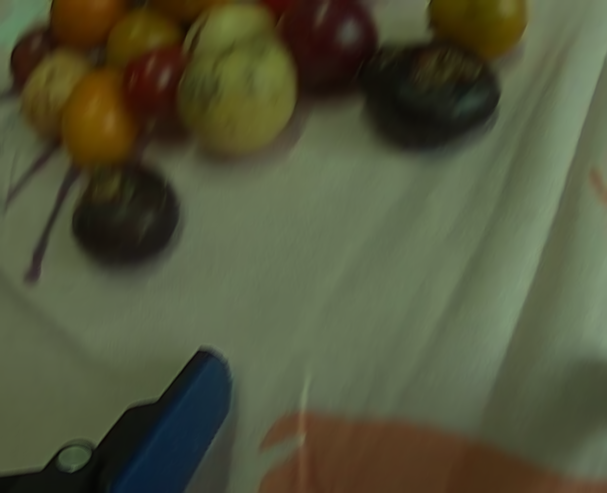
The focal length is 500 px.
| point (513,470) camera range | 0.099m |
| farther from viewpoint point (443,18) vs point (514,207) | point (443,18) |
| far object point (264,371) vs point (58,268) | point (58,268) |
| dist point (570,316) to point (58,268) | 0.175m |
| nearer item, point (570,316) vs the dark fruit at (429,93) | point (570,316) |
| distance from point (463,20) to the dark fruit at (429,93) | 0.039m |
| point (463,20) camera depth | 0.157m |
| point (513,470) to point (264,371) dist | 0.068m |
